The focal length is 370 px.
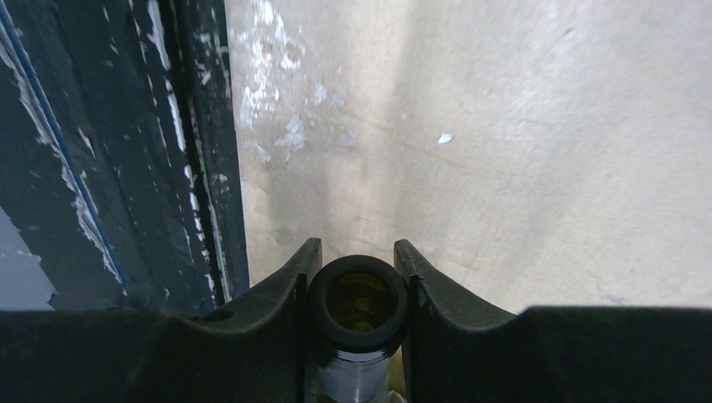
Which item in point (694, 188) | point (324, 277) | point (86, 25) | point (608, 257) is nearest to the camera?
point (324, 277)

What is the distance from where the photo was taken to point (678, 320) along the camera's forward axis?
0.111 feet

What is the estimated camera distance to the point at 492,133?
16.2 cm

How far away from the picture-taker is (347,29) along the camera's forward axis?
140 millimetres

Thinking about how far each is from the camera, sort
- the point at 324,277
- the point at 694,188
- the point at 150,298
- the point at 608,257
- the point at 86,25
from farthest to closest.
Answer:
the point at 150,298
the point at 608,257
the point at 694,188
the point at 86,25
the point at 324,277

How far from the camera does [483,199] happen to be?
0.186m

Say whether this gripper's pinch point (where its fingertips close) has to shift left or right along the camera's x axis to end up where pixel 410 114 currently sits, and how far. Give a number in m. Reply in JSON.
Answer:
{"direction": "right", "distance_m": 0.023}

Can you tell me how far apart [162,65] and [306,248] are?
0.101 m

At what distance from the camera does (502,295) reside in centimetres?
23.2

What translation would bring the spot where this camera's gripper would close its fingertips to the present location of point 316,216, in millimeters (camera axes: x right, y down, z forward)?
(-24, -10, 52)

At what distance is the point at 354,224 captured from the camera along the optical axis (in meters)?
0.203

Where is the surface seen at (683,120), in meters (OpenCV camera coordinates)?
(0.135, -0.037, 0.151)

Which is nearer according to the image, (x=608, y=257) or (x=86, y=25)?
(x=86, y=25)

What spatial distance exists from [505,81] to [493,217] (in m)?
0.073

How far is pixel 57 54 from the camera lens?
0.150 metres

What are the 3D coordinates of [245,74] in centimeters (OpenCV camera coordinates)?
(-5.0, -5.7, 15.4)

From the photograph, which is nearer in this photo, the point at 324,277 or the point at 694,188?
the point at 324,277

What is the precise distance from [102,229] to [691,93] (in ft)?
0.981

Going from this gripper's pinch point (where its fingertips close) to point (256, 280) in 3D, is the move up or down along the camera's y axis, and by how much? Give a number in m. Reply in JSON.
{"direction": "down", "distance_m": 0.034}

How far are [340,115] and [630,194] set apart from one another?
14.6cm

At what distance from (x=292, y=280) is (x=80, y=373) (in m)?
0.067

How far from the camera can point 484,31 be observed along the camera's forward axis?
0.447ft

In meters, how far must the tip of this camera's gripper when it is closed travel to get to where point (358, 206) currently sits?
0.048

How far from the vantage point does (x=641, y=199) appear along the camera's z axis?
0.584 ft

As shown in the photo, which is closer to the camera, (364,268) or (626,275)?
(364,268)

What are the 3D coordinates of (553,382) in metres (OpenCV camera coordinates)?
(0.019, 0.017, 0.035)

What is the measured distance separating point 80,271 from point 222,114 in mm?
161
